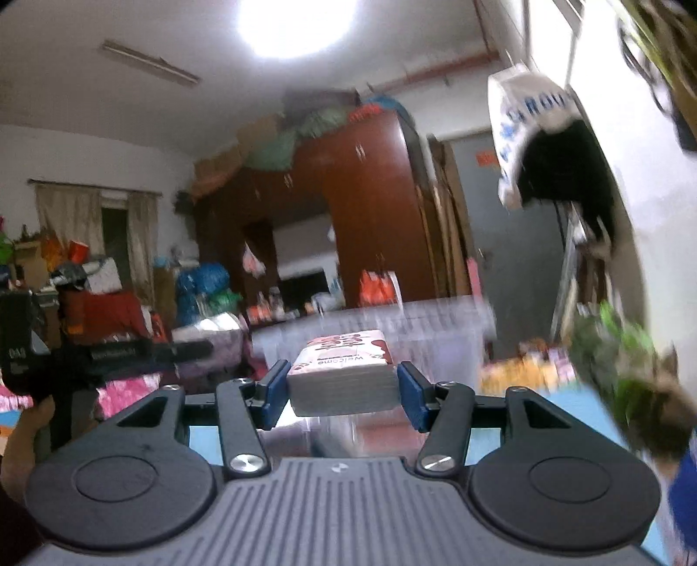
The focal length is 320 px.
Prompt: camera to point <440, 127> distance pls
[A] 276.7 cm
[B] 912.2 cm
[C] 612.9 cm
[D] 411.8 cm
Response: A

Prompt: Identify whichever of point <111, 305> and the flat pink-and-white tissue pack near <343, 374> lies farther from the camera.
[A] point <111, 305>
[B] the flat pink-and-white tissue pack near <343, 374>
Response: A

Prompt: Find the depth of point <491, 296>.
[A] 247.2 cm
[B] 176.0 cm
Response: A

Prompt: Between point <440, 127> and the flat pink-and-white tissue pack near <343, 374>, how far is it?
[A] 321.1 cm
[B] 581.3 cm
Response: A

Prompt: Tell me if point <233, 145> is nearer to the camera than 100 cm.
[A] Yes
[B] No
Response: B

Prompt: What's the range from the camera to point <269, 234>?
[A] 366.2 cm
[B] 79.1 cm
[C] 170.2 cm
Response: A

